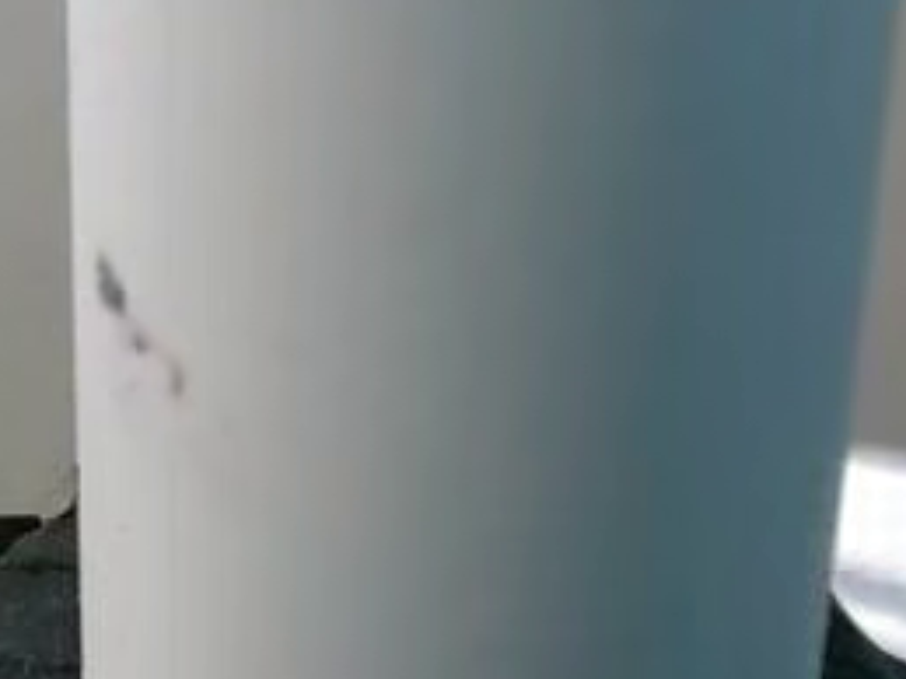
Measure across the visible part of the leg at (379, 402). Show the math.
True span ≈ 3.3 cm
Opposite edges: (78, 402), (848, 402)
Apparent span = 848 − 78 = 770 px
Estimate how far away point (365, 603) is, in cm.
5.4
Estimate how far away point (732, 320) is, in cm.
5.7
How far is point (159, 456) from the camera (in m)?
0.057
